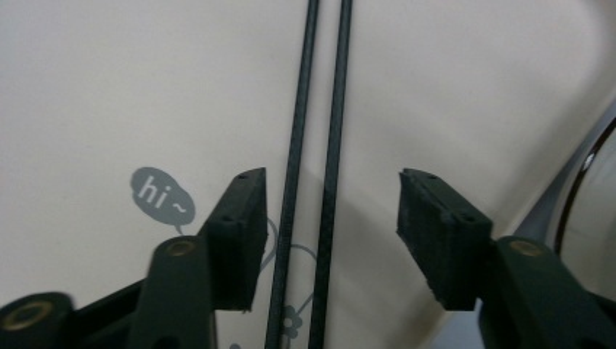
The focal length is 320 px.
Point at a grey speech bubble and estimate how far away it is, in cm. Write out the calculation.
Location: (163, 199)
Endpoints: (132, 177), (192, 217)
Span in pixels = sqrt((192 - 132)**2 + (217 - 177)**2) = 72 px
True span ~ 3.1 cm
Depth = focal length * true span / span in pixels = 320 * 3.1 / 72 = 13.8 cm
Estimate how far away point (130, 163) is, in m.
0.13
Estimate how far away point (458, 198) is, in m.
0.08
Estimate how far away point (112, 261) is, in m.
0.13
